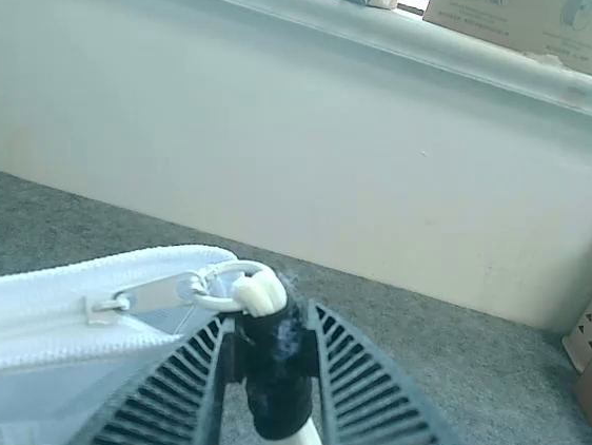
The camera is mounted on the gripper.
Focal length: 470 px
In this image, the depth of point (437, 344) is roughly 54 cm.
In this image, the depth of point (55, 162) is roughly 60 cm.
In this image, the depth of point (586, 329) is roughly 58 cm.
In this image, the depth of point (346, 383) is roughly 9 cm.
